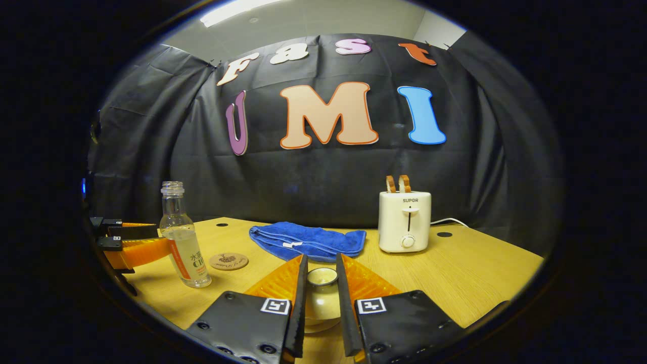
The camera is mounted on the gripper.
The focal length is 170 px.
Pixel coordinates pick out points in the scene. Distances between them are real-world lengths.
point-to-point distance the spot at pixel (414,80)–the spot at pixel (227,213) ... 1.24 m
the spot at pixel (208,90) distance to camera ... 0.73 m
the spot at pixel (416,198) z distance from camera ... 0.34 m
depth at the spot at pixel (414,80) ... 0.55 m
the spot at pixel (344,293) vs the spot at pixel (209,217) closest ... the spot at pixel (344,293)
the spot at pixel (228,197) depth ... 0.73 m
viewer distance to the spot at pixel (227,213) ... 0.75 m
